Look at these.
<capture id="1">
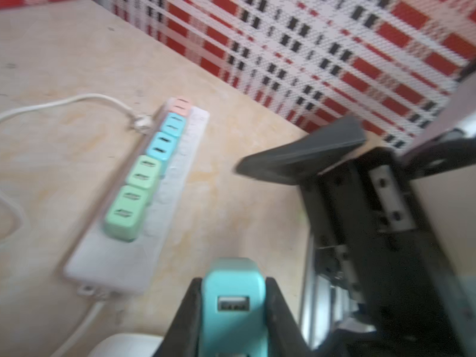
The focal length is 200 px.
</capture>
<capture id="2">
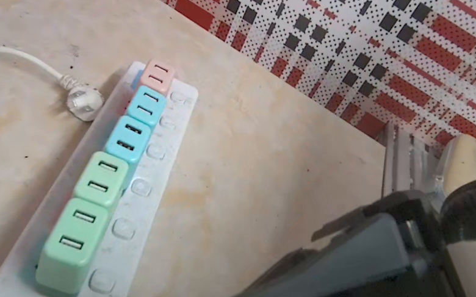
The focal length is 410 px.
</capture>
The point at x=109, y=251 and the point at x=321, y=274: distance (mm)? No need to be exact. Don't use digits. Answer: One hundred ninety-eight millimetres
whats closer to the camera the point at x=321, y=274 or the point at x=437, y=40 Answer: The point at x=321, y=274
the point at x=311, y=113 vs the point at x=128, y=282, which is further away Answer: The point at x=311, y=113
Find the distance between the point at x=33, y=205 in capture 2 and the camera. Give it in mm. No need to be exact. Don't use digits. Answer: Three hundred twenty-nine millimetres
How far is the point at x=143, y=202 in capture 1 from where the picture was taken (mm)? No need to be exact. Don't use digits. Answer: Two hundred four millimetres
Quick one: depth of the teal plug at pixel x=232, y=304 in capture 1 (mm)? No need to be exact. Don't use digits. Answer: Seventy-eight millimetres
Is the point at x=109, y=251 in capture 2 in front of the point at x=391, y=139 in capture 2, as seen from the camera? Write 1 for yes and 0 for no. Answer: 1
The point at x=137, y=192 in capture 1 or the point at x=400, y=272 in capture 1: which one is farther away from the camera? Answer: The point at x=137, y=192 in capture 1
